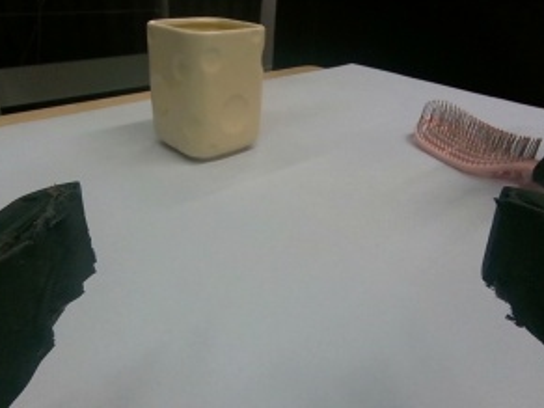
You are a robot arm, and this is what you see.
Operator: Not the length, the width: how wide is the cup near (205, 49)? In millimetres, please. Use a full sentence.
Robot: The cup near (205, 49) has a width of 97 mm.
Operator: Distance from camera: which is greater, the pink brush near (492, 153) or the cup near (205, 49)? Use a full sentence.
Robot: Of the pink brush near (492, 153) and the cup near (205, 49), the more remote from the camera is the pink brush.
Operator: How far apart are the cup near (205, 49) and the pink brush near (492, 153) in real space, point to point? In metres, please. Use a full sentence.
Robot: Taking depth into account, the cup near (205, 49) and the pink brush near (492, 153) are 0.282 m apart.
